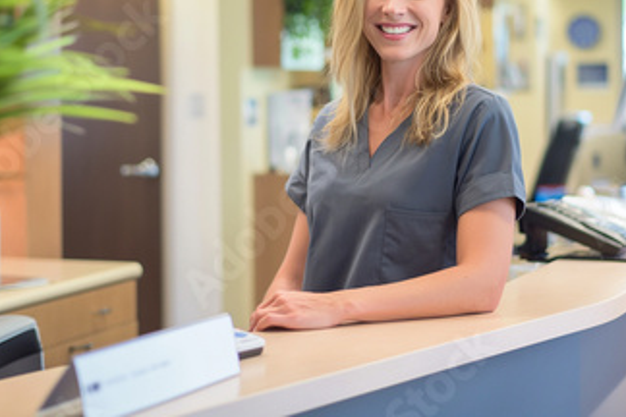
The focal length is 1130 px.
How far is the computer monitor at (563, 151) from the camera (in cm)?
405.1
